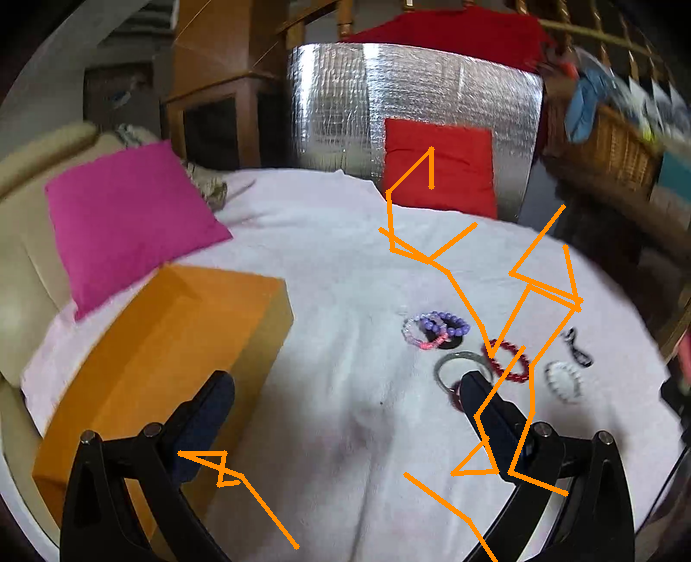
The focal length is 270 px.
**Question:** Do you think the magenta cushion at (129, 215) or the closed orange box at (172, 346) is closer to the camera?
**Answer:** The closed orange box.

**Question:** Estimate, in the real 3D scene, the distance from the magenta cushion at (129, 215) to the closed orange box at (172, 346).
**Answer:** 0.32 m.

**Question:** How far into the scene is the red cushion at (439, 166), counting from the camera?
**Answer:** 0.77 m.

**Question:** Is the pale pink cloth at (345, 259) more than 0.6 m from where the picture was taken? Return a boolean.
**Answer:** False

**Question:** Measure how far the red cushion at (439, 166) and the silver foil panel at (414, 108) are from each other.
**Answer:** 0.28 m.

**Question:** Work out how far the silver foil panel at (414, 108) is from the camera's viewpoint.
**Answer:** 0.79 m.

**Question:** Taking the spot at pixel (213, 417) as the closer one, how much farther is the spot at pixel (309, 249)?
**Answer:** 0.40 m.

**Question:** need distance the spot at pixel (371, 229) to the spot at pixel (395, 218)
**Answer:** 0.10 m.

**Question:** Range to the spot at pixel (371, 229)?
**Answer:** 0.55 m.

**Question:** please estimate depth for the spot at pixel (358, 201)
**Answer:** 0.63 m.

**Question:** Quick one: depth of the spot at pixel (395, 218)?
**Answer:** 0.61 m.

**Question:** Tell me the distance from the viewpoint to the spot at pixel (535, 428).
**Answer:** 0.06 m.

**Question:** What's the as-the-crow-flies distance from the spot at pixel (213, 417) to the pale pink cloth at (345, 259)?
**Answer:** 0.38 m.

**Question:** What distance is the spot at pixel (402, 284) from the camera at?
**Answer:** 0.38 m.

